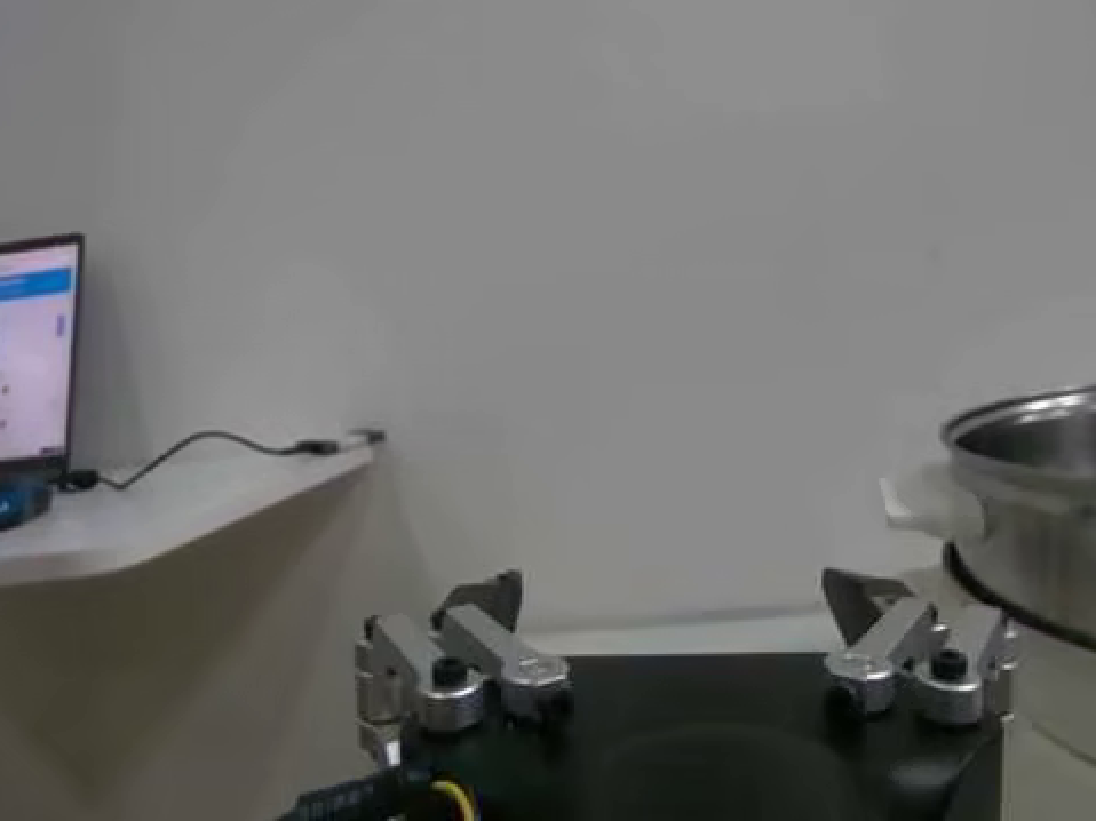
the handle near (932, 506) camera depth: 37.5 centimetres
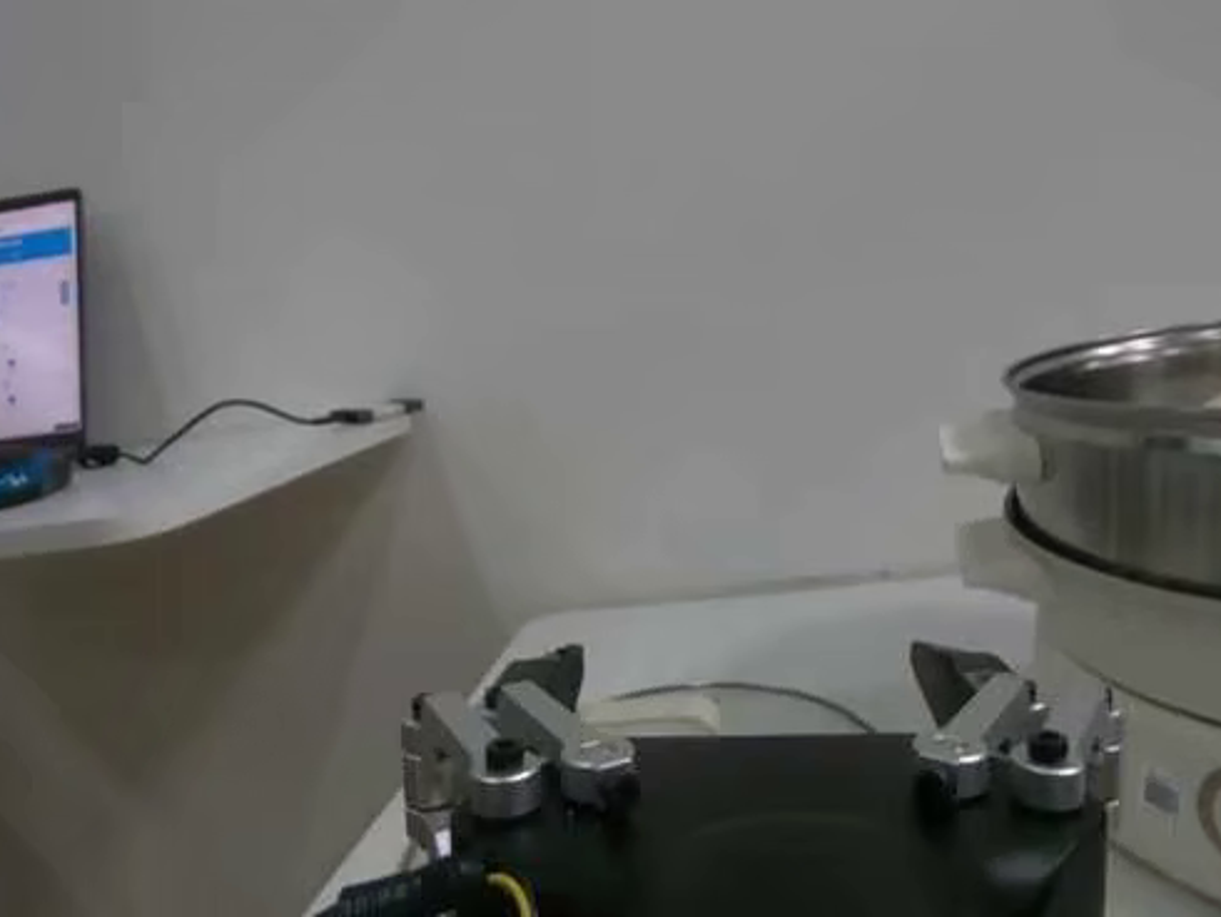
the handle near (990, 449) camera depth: 39.0 centimetres
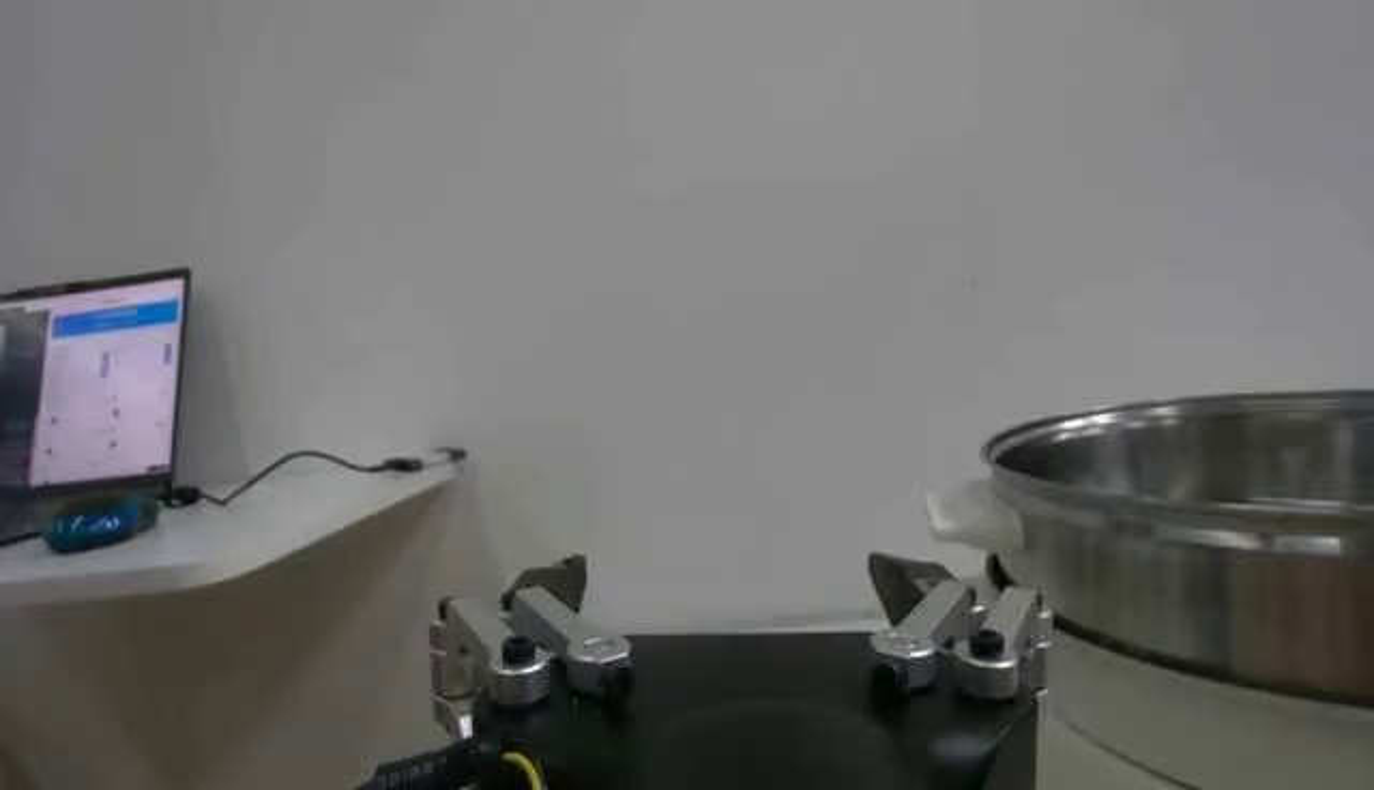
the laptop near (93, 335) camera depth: 78.0 centimetres
